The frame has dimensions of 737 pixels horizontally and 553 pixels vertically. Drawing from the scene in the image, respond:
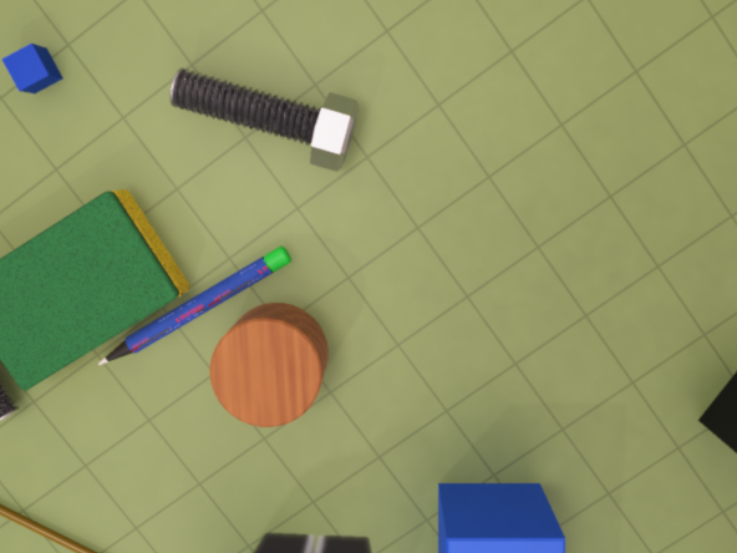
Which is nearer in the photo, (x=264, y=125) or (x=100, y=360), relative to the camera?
(x=264, y=125)

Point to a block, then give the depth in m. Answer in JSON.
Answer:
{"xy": [32, 69], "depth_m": 0.372}

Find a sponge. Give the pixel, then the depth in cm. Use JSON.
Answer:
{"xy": [75, 287], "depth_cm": 37.7}

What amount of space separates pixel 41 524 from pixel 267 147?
243mm

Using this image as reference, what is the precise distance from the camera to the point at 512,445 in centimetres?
41.3

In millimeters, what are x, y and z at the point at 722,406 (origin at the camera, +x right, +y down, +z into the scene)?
(183, 67, 394)

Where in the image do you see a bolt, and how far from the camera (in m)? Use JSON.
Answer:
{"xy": [272, 113], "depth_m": 0.367}

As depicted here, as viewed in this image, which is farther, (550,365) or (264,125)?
(550,365)

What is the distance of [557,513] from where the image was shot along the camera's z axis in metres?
0.42

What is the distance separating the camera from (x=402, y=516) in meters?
0.42

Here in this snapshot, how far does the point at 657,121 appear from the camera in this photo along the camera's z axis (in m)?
0.38

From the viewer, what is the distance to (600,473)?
0.41 meters

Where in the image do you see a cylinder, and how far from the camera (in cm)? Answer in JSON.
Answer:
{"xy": [269, 365], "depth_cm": 36.6}

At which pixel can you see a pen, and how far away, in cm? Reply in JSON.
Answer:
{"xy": [201, 303], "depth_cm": 39.5}

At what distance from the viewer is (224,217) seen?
39.7 cm

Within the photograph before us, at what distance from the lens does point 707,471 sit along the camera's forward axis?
1.351ft

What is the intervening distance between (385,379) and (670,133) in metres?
0.19

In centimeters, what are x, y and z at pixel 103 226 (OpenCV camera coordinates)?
(-12.9, -2.5, 37.2)

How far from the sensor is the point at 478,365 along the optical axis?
1.332 ft

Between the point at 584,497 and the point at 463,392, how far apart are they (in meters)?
0.09

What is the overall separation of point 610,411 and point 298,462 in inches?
6.71
